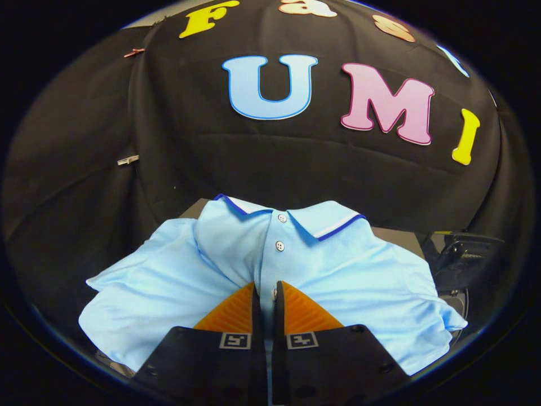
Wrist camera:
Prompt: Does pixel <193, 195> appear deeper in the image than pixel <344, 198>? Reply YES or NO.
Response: YES

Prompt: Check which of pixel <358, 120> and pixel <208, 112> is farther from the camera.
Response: pixel <208, 112>

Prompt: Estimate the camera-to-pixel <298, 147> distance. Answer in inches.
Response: 28.5in

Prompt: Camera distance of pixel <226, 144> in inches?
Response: 31.3in

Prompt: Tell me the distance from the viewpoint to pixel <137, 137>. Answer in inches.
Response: 31.5in

